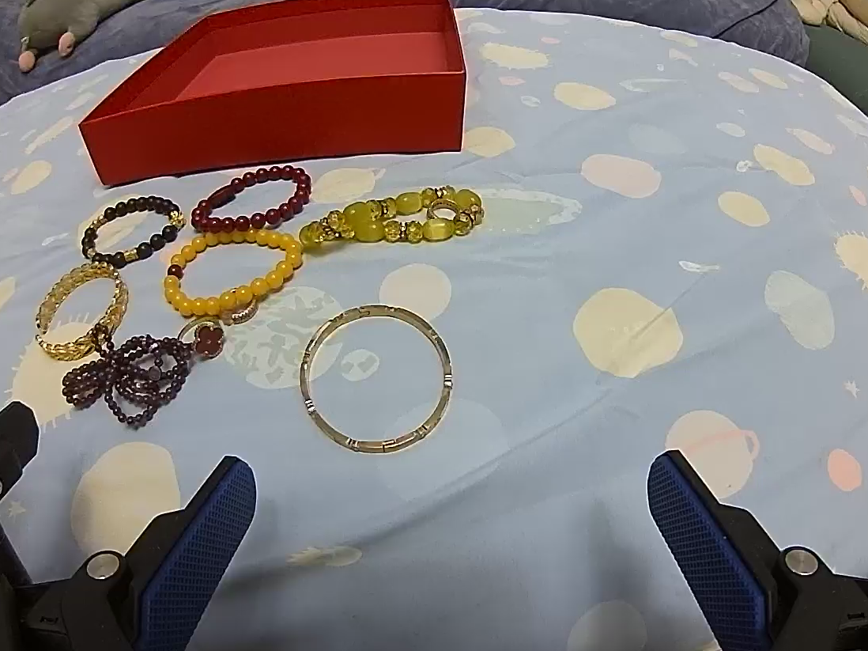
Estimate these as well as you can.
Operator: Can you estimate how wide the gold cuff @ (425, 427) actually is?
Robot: around 5.5 centimetres
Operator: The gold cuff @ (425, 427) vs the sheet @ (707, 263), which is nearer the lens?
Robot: the gold cuff
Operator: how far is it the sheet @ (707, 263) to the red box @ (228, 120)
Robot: around 26.3 centimetres
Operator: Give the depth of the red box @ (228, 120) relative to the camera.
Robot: around 23.6 centimetres
